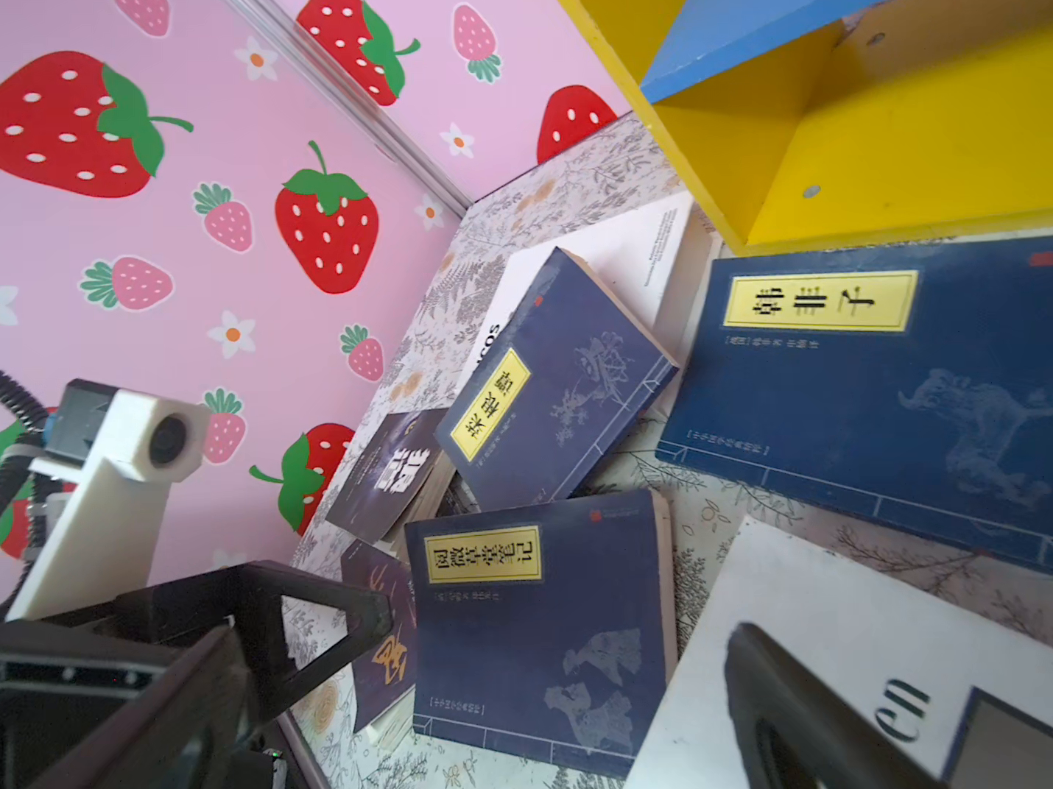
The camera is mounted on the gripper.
Width across the yellow label at pixel [844, 300], please. Give it in inches. Reply in plain English.
Answer:
I'd estimate 1.2 inches.
Who's farther from the camera here, the navy book at pixel [923, 386] or the yellow label at pixel [844, 300]? Reply in plain English.
Answer:
My answer is the yellow label.
